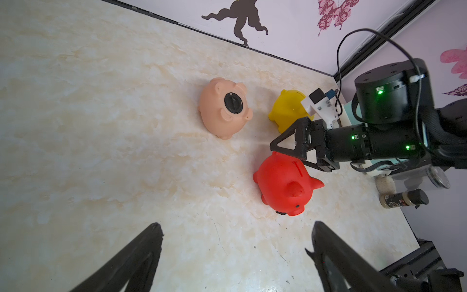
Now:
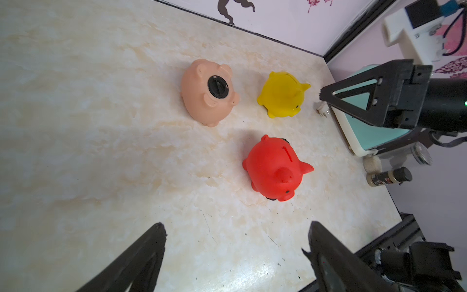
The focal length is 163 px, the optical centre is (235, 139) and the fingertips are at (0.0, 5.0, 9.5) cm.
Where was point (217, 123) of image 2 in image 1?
[230, 136]
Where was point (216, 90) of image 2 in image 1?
[231, 106]
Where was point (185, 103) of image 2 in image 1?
[202, 116]
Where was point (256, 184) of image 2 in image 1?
[266, 197]
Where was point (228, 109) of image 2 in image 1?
[242, 123]
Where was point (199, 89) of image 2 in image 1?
[216, 104]
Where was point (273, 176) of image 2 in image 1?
[283, 189]
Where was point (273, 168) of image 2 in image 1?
[283, 182]
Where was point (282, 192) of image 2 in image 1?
[291, 207]
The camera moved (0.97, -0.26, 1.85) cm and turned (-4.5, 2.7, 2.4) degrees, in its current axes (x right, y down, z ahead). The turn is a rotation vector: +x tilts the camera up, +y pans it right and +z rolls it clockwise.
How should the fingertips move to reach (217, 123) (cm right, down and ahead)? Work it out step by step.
Same point in image 1: (230, 136)
Lens distortion: small
Without the rotation = (230, 136) rotated by (4.5, -2.7, -2.4) degrees = (222, 124)
Parallax in x = 222 - 217 = 5 px, too small to triangulate
Depth by eye ≈ 34.7 cm
Right of the camera = (x - centre x) · depth / focal length = (217 - 235) · 34.7 / 163 = -3.8 cm
Down from the camera = (y - centre y) · depth / focal length = (123 - 139) · 34.7 / 163 = -3.4 cm
Offset = (right, down, depth) - fingertips = (-3.8, -3.4, 34.7) - (0.0, 5.0, 9.5) = (-3.8, -8.4, 25.2) cm
Would closing now pinch that exact spot? no
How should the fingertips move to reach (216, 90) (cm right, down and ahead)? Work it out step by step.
Same point in image 1: (231, 106)
Lens distortion: small
Without the rotation = (231, 106) rotated by (4.5, -2.7, -2.4) degrees = (221, 93)
Parallax in x = 221 - 216 = 5 px, too small to triangulate
Depth by eye ≈ 30.1 cm
Right of the camera ≈ -3.5 cm
Down from the camera ≈ -8.5 cm
Offset = (right, down, depth) - fingertips = (-3.5, -8.5, 30.1) - (0.0, 5.0, 9.5) = (-3.5, -13.5, 20.6) cm
Would closing now pinch that exact spot? no
